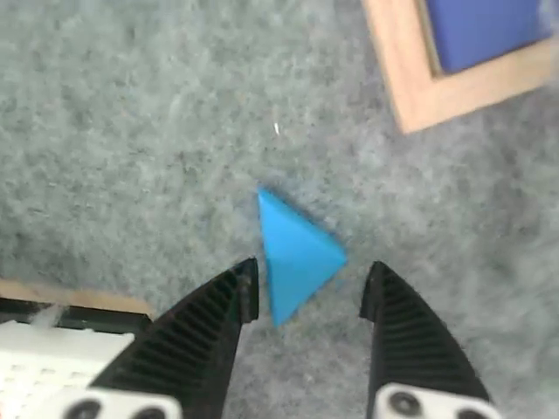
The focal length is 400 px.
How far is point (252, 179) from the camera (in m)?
0.115
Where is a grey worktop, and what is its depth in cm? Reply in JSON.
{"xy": [132, 105], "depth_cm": 10.6}
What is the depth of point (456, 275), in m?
0.128
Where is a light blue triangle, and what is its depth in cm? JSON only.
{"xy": [297, 253], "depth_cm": 11.7}
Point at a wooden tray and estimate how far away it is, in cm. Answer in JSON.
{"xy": [419, 87], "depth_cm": 9.1}
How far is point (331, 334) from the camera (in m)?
0.142
